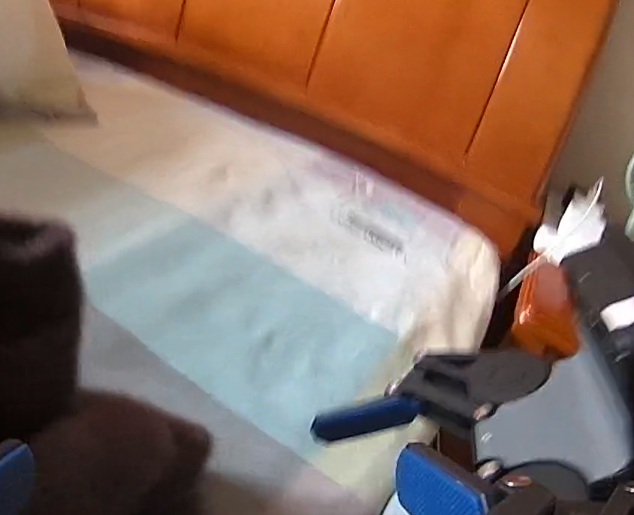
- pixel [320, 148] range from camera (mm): 813
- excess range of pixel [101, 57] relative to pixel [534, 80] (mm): 289
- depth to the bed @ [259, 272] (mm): 502
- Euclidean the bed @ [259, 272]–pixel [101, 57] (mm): 708
